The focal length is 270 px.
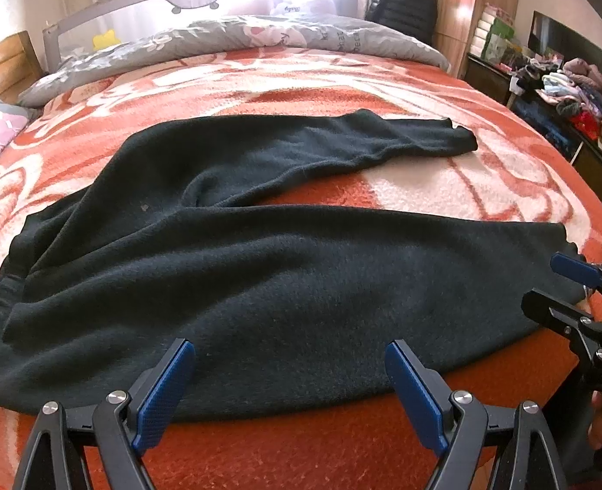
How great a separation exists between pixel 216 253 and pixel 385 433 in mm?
162

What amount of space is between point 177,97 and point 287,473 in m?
0.610

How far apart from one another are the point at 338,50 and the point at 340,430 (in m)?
1.123

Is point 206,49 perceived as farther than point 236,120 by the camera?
Yes

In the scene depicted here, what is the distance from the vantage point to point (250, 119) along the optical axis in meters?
0.302

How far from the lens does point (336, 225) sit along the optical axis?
20.5 centimetres

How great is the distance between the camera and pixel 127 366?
128mm

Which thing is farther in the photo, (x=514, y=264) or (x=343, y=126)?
(x=343, y=126)

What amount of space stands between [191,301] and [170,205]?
0.335 feet

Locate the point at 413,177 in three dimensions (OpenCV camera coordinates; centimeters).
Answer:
(12.8, -7.8, 28.0)

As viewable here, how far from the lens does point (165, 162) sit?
0.241m

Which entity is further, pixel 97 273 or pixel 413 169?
pixel 413 169

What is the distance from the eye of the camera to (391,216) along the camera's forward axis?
212 millimetres

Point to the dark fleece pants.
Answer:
(251, 272)

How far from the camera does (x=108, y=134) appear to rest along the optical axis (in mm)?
364

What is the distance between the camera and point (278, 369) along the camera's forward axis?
13.6 centimetres

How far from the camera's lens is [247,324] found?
150 millimetres

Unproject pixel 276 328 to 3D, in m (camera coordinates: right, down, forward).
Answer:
(-0.014, 0.049, 0.151)
